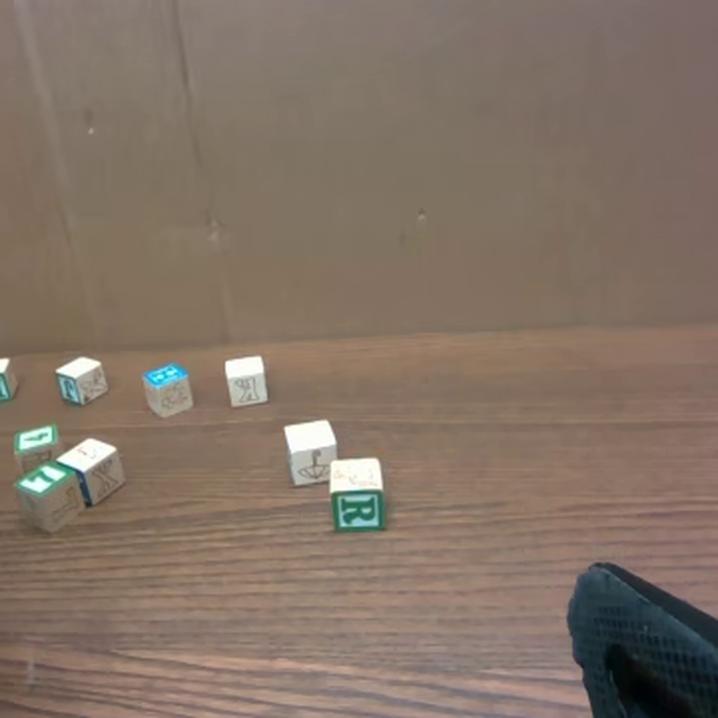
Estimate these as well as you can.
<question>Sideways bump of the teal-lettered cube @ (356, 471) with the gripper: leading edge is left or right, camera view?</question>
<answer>right</answer>
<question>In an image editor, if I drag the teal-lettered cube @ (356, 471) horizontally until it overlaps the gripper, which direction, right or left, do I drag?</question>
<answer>left</answer>
